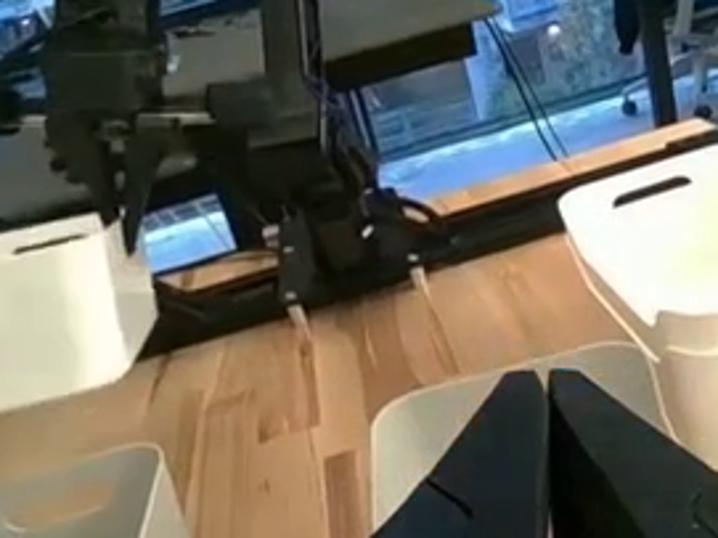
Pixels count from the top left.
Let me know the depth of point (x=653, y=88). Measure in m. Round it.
3.02 meters.
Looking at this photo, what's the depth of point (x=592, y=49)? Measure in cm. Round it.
358 centimeters.
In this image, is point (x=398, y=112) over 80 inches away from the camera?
Yep.
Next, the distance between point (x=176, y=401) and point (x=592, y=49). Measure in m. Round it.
3.30 meters.
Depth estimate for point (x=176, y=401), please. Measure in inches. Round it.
27 inches.
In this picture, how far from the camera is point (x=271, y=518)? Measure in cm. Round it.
51 centimeters.
